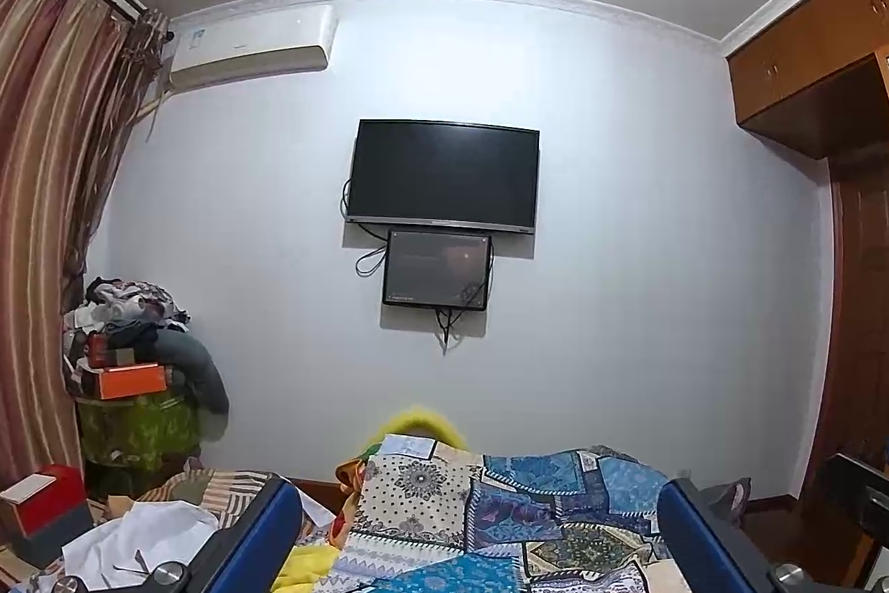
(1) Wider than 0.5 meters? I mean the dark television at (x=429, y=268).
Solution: no
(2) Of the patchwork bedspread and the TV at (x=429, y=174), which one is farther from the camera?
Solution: TV
